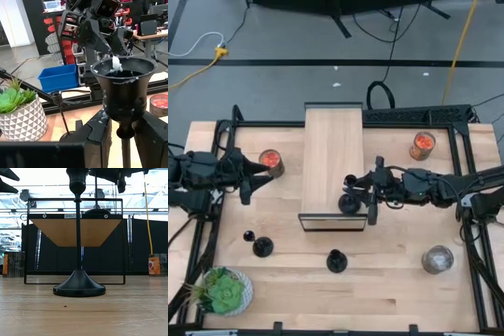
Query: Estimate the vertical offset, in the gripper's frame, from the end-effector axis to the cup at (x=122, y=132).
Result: For the arm to point straight at the cup at (x=122, y=132), its up/down shift in the gripper's own frame is 0.2 cm down.
